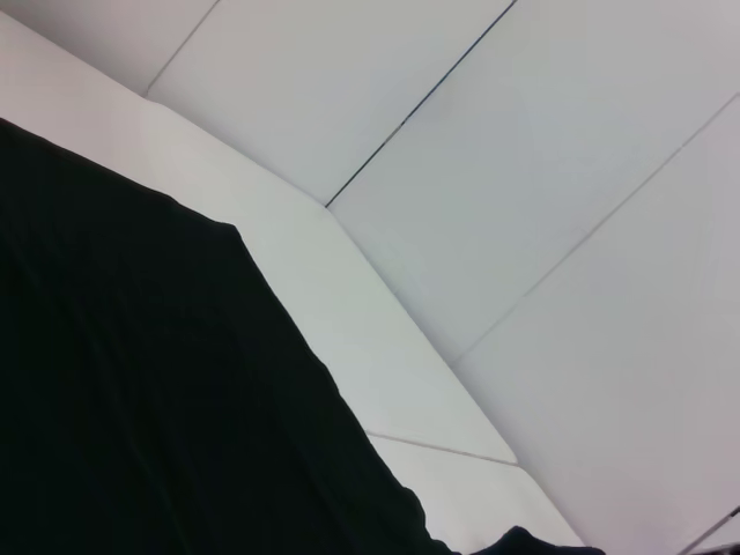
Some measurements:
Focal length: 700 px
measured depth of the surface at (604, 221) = 38.4 in
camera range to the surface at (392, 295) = 44.1 in
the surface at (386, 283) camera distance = 45.7 in
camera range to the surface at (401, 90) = 46.0 in
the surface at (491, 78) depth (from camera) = 44.7 in
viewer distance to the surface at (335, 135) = 45.9 in
